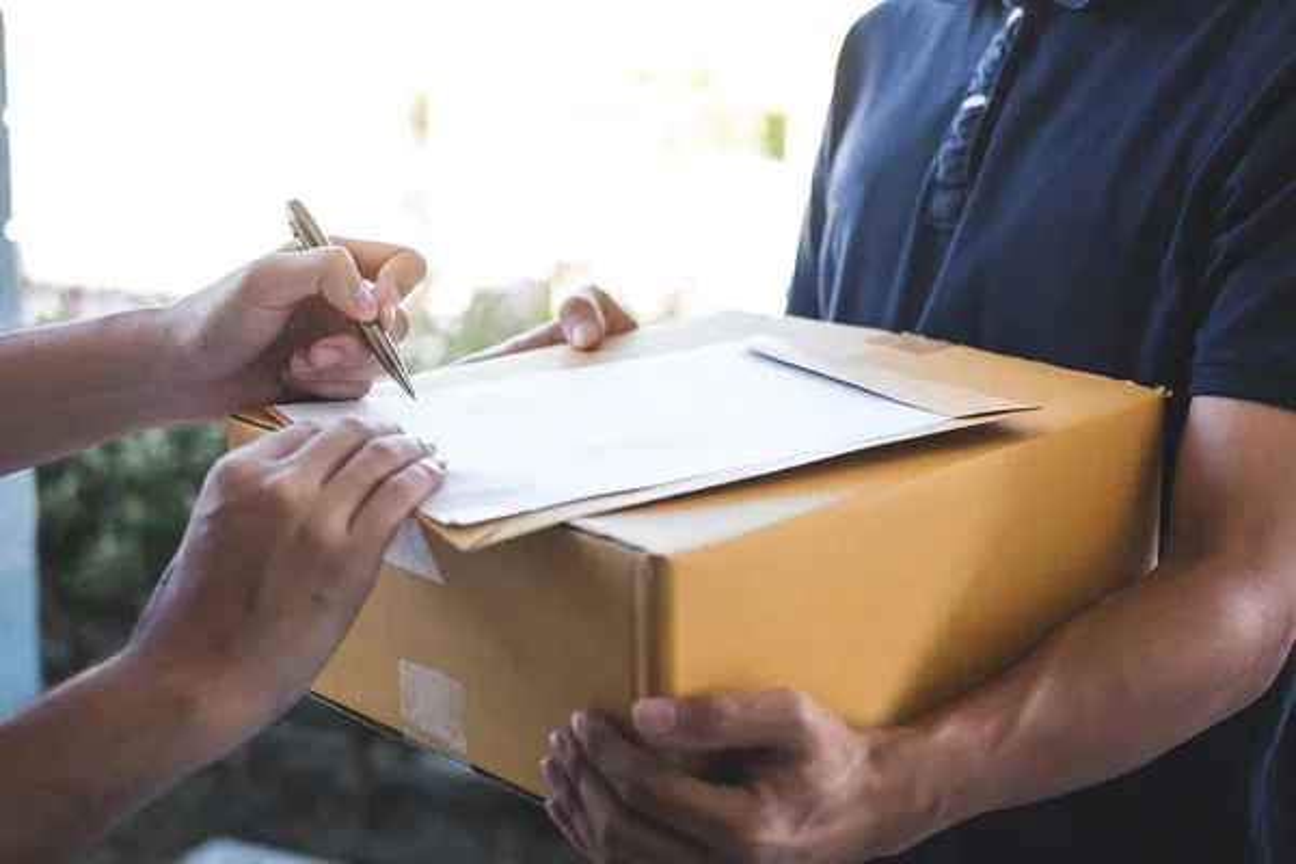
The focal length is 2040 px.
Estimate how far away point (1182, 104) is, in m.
1.167
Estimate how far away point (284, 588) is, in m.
0.922
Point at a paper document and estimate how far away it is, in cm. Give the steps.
Location: (623, 428)
Endpoints: (286, 415), (940, 415)
Span in pixels = 940 - 286 = 654 px
Physical span ≈ 32.9 cm
Distance = focal length * physical span / span in pixels = 2040 * 32.9 / 654 = 102.6 cm
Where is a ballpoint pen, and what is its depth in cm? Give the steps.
Location: (366, 329)
Endpoints: (290, 201), (415, 398)
Span in pixels = sqrt((415 - 290)^2 + (398 - 201)^2) = 233 px
Physical span ≈ 12.8 cm
Distance = focal length * physical span / span in pixels = 2040 * 12.8 / 233 = 112.1 cm
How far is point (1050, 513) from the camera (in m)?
1.023
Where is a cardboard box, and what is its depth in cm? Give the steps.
Location: (767, 567)
Endpoints: (320, 677), (1156, 476)
Span in pixels = sqrt((1156 - 320)^2 + (677 - 476)^2) = 860 px
Physical span ≈ 40.3 cm
Distance = focal length * physical span / span in pixels = 2040 * 40.3 / 860 = 95.6 cm
